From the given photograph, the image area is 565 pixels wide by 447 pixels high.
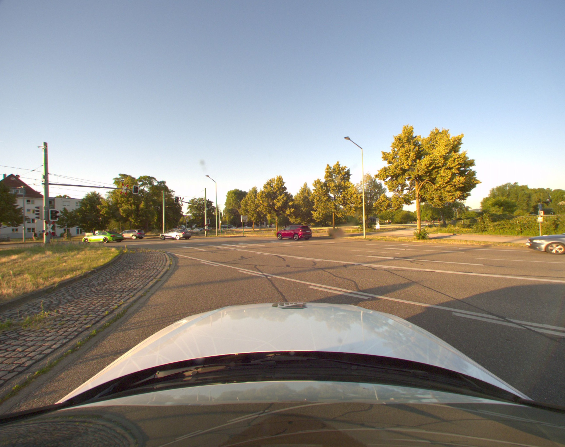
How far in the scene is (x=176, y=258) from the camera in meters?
10.1

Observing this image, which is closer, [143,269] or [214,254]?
[143,269]

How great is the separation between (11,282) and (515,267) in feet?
48.4

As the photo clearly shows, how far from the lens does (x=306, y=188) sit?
40.4 m

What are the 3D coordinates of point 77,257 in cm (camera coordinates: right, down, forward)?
(-943, 158, 953)

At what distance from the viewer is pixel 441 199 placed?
17347mm

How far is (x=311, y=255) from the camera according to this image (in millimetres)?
10764

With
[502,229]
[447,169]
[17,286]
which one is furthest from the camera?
[502,229]

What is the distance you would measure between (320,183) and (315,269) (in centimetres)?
2131

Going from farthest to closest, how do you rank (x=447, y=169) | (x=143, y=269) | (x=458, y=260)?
(x=447, y=169) > (x=458, y=260) > (x=143, y=269)

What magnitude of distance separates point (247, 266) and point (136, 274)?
3489 millimetres

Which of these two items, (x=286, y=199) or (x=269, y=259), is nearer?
(x=269, y=259)

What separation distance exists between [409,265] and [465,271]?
1561 millimetres

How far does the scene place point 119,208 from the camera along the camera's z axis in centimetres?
3664

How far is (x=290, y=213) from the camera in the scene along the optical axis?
32014 mm

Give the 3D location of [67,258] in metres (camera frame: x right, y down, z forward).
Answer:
(-9.97, 1.63, 9.62)

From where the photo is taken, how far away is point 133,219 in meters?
39.5

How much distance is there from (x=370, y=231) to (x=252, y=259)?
2615cm

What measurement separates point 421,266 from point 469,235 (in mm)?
18598

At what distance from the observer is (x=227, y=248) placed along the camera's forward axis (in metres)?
14.7

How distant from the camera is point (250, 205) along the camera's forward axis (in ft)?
155

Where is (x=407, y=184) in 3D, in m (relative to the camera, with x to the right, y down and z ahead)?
(11.93, -3.71, 20.84)
